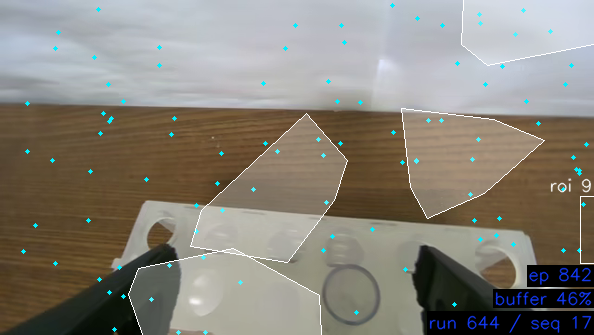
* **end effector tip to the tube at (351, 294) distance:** 4.3 cm.
